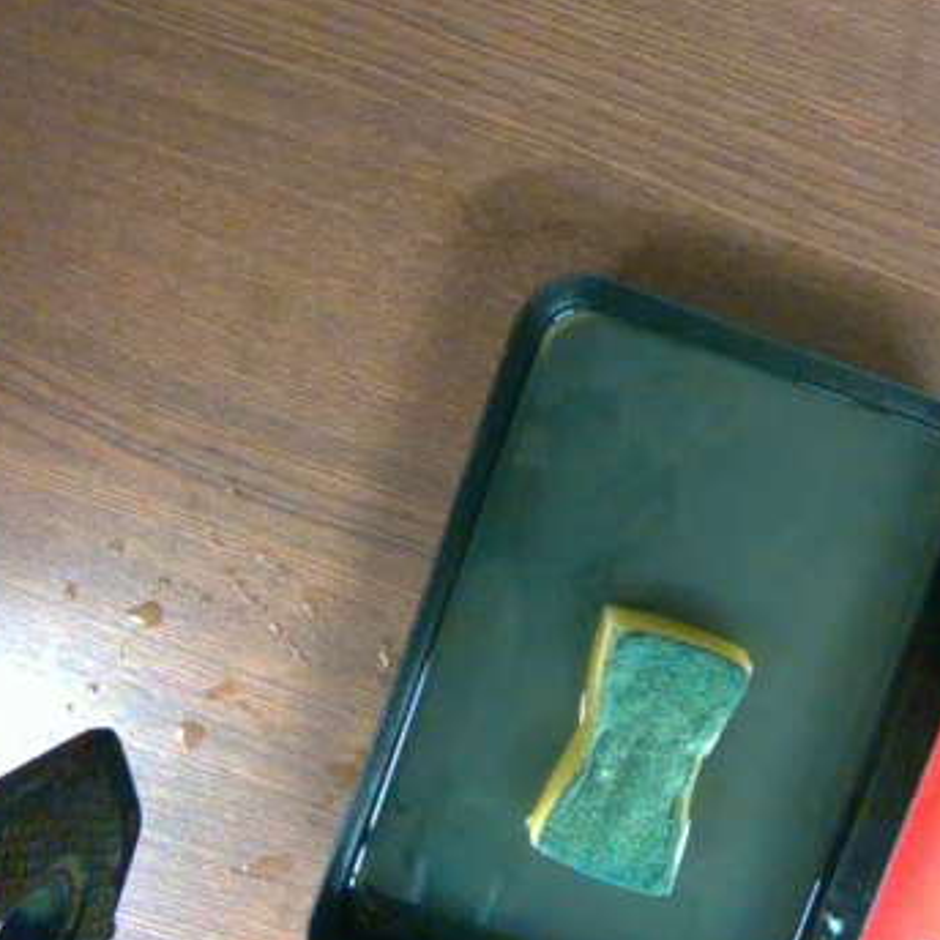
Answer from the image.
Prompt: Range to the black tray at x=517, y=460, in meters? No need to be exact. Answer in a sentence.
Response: The black tray at x=517, y=460 appears at a camera distance of 0.34 meters.

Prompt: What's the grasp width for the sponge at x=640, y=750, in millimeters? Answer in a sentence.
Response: The physical width of the sponge at x=640, y=750 comes out to 48 millimeters.

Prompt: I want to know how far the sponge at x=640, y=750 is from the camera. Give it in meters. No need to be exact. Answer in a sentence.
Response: The sponge at x=640, y=750 appears at a camera distance of 0.32 meters.

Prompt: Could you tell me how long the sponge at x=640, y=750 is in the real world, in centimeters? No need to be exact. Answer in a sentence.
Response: The longest visible dimension of the sponge at x=640, y=750 is 10 centimeters.

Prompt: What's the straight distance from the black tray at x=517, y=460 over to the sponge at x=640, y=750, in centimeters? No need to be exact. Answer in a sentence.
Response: The straight-line distance between the black tray at x=517, y=460 and the sponge at x=640, y=750 is 12 centimeters.

